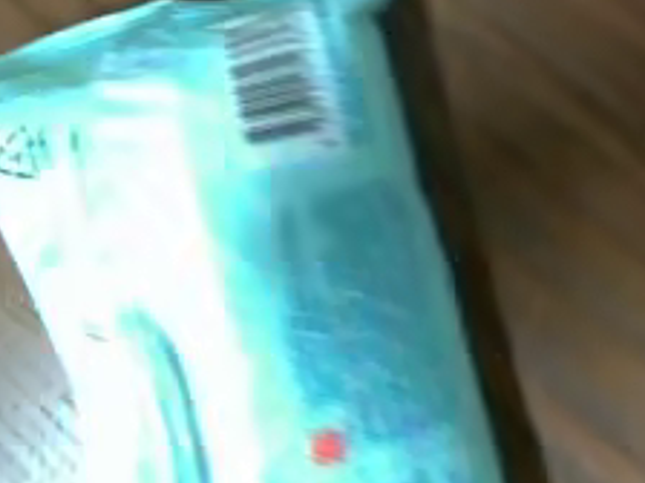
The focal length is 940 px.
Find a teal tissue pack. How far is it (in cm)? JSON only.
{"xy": [191, 139], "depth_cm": 14.2}
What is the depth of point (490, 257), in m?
0.160
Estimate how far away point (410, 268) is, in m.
0.144
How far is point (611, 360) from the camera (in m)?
0.154
